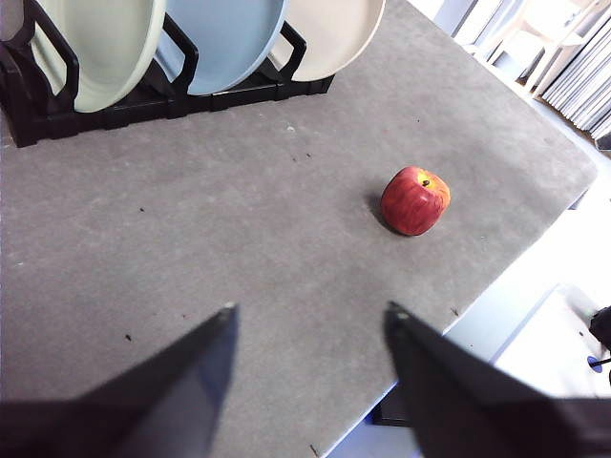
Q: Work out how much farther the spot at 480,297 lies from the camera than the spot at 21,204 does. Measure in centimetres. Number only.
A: 14.8
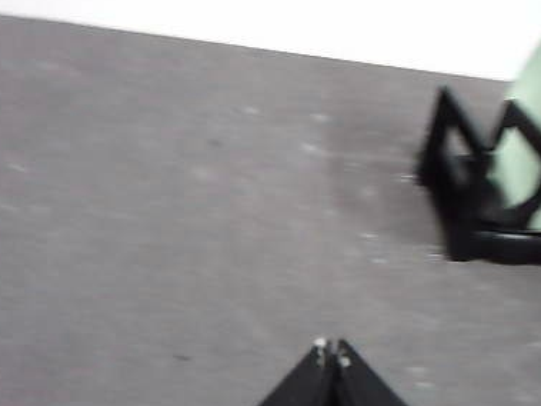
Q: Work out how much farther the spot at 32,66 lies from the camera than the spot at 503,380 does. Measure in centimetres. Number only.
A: 28.8
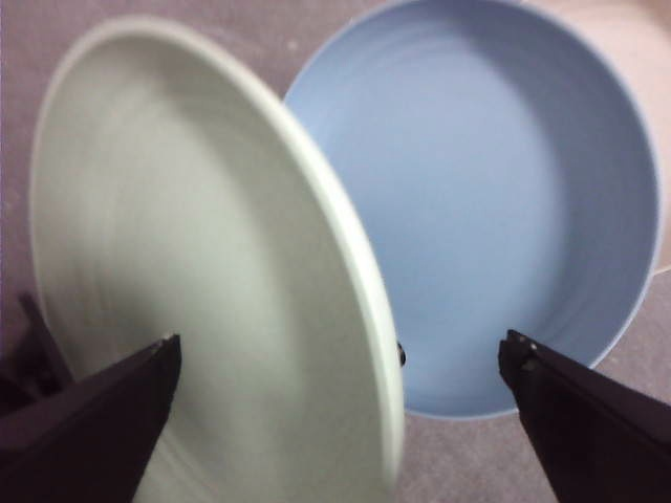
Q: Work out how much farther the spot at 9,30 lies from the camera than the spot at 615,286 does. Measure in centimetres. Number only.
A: 18.5
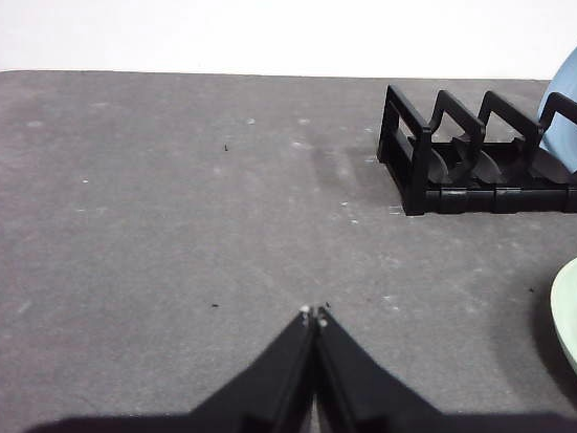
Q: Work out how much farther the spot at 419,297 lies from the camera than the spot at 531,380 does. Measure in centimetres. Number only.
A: 5.6
